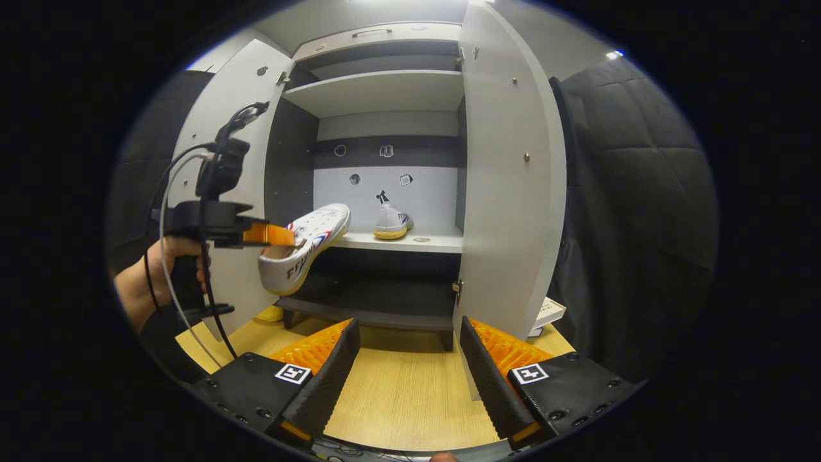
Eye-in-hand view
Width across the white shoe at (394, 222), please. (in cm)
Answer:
Roughly 6.7 cm.
